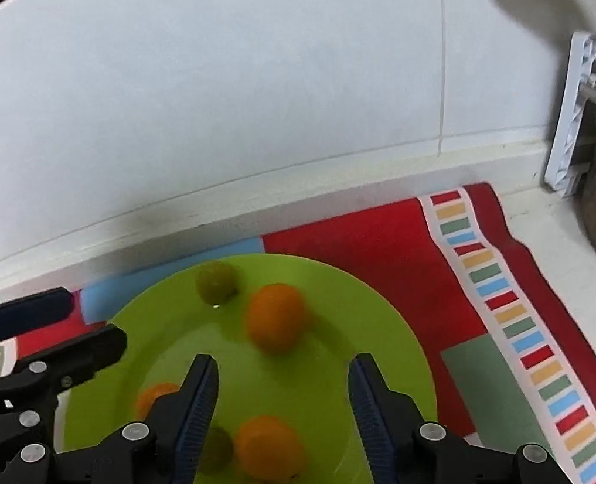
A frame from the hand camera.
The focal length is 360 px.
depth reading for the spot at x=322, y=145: 256 mm.
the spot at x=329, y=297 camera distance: 225 mm.
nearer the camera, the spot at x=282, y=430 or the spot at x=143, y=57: The spot at x=282, y=430.
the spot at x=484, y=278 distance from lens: 237 mm.
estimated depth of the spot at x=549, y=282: 225 mm.
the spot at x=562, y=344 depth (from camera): 188 mm.
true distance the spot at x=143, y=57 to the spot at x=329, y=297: 191 mm.
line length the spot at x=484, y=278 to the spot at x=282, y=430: 178 mm.
